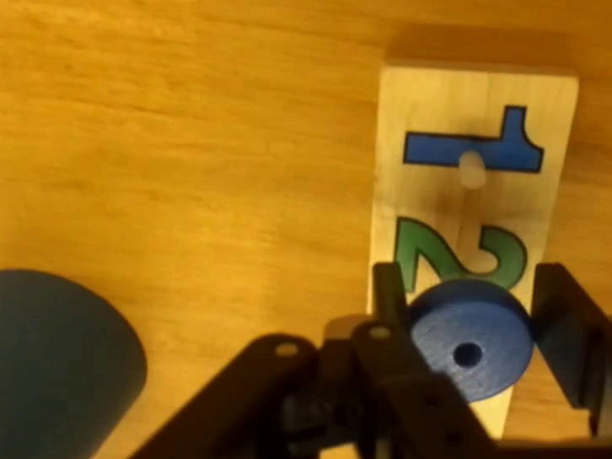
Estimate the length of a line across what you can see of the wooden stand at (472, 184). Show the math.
Real size ≈ 5.3 cm
Edges: (375, 179), (556, 190)
Size in pixels = sqrt((556 - 375)^2 + (190 - 179)^2) = 181 px
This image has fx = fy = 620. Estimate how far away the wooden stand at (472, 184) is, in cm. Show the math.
Distance from the camera = focal length * real size / size in pixels = 620 * 5.3 / 181 = 18.2 cm
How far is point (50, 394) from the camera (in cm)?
20.3
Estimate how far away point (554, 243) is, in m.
0.203
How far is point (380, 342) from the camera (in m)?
0.122
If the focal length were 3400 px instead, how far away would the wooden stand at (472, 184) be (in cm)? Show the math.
Distance from the camera = focal length * real size / size in pixels = 3400 * 5.3 / 181 = 99.6 cm
